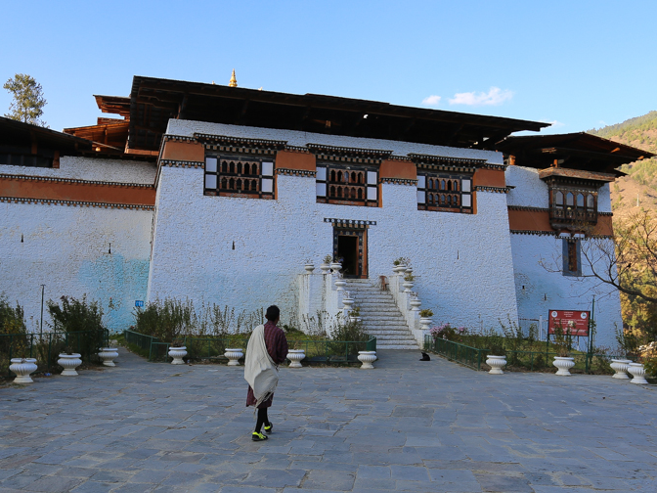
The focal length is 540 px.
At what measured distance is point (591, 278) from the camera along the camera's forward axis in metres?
25.1

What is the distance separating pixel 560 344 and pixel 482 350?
4.80 metres

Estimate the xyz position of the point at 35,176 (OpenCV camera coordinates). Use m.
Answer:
(-10.58, -2.54, 18.49)

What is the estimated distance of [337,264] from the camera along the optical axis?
1723cm

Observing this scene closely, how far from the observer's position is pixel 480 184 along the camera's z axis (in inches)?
864

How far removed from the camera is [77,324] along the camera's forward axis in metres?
11.6

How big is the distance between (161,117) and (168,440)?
16.2m

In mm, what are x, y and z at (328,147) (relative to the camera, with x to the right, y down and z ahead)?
(-58, -3587, 19742)

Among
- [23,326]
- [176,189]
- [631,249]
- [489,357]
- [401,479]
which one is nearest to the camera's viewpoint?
[401,479]

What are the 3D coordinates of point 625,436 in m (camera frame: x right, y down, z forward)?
(3.45, 2.24, 6.87)

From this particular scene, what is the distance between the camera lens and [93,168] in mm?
19557

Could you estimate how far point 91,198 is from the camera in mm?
19325

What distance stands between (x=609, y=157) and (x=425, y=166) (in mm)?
9643

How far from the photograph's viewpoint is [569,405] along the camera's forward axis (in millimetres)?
8899

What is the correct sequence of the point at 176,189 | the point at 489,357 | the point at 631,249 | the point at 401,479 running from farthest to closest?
the point at 631,249, the point at 176,189, the point at 489,357, the point at 401,479

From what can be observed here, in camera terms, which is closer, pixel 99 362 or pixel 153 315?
pixel 99 362

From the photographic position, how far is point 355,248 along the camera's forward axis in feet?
68.7

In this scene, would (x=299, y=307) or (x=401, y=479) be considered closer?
(x=401, y=479)

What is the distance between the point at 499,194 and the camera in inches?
875

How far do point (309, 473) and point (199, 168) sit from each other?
14.9 metres

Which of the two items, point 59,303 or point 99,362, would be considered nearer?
point 99,362

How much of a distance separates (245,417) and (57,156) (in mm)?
16011

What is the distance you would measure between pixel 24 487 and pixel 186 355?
8.70 metres
